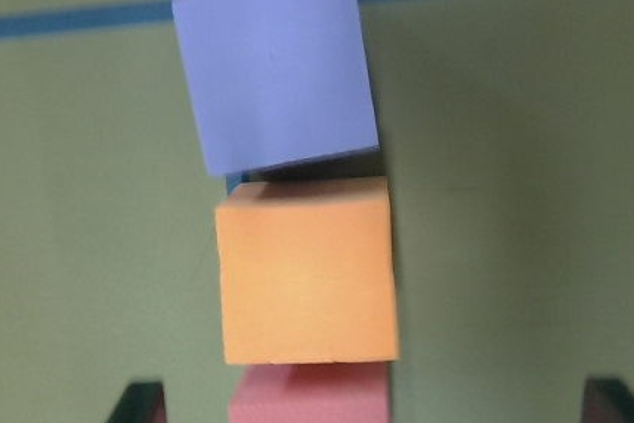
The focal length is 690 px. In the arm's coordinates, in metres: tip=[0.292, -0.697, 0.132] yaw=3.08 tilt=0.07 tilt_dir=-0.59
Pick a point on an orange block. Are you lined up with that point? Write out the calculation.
Orange block: pixel (306, 274)
Where the gripper would land: (377, 294)
Offset right in the image ≈ -0.023 m
Offset up in the image ≈ 0.007 m
Image right, in the arm's axes = (cos(yaw), sin(yaw)) = (cos(3.08), sin(3.08)) = (-0.998, 0.062)
Image up, in the arm's axes = (-sin(yaw), cos(yaw)) = (-0.062, -0.998)
Move = offset right * image right + offset up * image up = -0.023 * (-0.998, 0.062) + 0.007 * (-0.062, -0.998) = (0.023, -0.008) m
Target = tip + move = (0.292, -0.697) + (0.023, -0.008) = (0.315, -0.705) m
Length of the move = sqrt(0.023^2 + (-0.008)^2) = 0.024 m
Lined up (within 0.02 m)? 0.024 >= 0.02, so no
